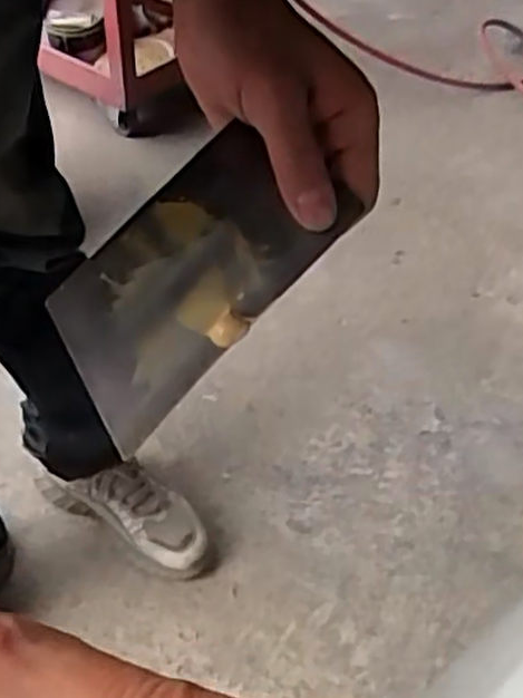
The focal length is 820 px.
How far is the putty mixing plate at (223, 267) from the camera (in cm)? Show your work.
Opposite edges: (341, 181), (105, 425)
True span ≈ 14.1 cm
Span in the image = √((341 − 105)² + (425 − 181)²) = 339 px
Depth = focal length × true span / span in the image = 820 × 14.1 / 339 = 34.1 cm
